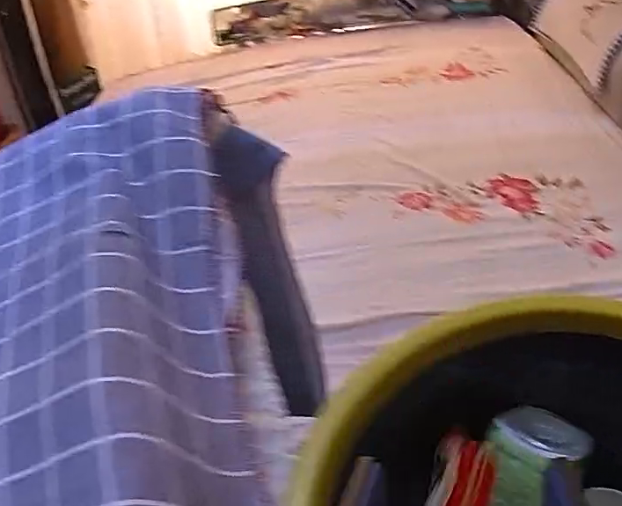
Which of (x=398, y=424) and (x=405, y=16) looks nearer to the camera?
(x=398, y=424)

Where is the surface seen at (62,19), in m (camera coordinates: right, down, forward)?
(-1.313, -1.178, 2.339)

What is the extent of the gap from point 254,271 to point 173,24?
96.09 inches

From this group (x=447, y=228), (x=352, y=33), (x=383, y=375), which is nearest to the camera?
(x=383, y=375)

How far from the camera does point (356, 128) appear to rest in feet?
4.793

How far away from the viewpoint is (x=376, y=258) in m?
1.026

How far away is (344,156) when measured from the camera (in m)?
1.349

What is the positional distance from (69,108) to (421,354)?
2.596 m

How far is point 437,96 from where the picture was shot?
155.6cm

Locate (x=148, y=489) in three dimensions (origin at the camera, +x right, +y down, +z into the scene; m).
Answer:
(-0.061, 0.078, 0.171)

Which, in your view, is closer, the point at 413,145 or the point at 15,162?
the point at 15,162

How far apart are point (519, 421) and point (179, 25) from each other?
2726mm

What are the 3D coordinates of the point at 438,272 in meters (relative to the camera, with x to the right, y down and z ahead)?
(0.230, 0.034, 0.962)

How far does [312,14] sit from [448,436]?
7.704 ft

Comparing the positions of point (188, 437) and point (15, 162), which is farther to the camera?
point (15, 162)

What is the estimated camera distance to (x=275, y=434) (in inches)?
10.54

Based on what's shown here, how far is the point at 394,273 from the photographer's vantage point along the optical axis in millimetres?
983

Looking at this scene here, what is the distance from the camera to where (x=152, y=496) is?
0.554ft

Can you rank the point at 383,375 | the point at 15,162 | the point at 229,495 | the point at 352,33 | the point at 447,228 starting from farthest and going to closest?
the point at 352,33 → the point at 447,228 → the point at 15,162 → the point at 383,375 → the point at 229,495

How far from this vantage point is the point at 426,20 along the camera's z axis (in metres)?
2.181

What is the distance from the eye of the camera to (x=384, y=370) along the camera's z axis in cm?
23.7

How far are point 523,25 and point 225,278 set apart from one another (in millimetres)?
2158

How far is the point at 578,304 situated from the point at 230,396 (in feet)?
0.583
